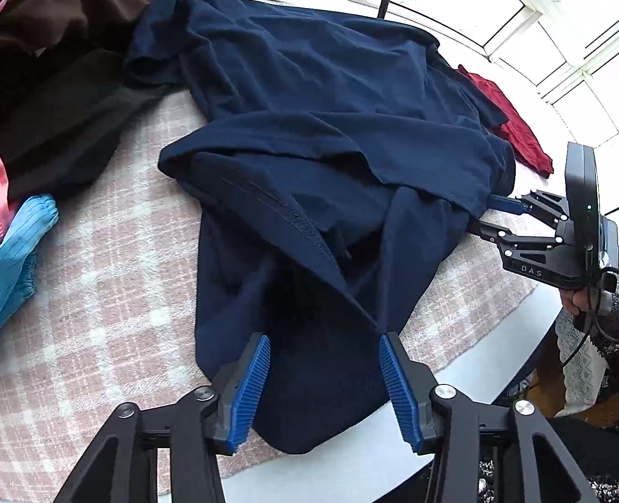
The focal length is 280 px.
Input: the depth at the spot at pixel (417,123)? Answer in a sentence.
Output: The spot at pixel (417,123) appears at a camera distance of 24.4 centimeters.
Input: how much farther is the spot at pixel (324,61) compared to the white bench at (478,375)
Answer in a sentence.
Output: How much farther the spot at pixel (324,61) is than the white bench at (478,375) from the camera: 5.6 centimeters.
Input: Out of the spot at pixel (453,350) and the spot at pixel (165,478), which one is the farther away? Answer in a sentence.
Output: Comparing the spot at pixel (453,350) with the spot at pixel (165,478), the object at greater depth is the spot at pixel (453,350).
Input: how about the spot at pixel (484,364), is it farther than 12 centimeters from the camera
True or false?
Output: true
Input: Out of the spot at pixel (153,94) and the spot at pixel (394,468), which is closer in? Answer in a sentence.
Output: Weighing the spot at pixel (153,94) against the spot at pixel (394,468) for camera distance, the nearer is the spot at pixel (394,468).
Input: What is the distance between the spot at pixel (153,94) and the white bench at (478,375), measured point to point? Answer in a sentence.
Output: In the real scene, the spot at pixel (153,94) and the white bench at (478,375) are separated by 38.6 centimeters, point to point.
